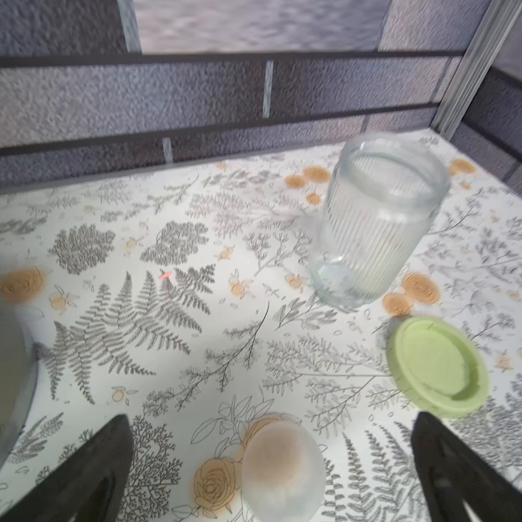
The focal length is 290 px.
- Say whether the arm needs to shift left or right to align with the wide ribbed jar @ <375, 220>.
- right
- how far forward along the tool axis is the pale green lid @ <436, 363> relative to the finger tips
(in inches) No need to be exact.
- approximately 5 inches
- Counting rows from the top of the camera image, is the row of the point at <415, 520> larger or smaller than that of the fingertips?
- larger
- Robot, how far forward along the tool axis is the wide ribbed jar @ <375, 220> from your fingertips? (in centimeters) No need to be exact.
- approximately 12 centimeters
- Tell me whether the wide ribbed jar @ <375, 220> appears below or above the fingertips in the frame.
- above
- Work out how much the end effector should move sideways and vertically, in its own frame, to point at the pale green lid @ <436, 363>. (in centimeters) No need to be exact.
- 15 centimeters right / 10 centimeters down
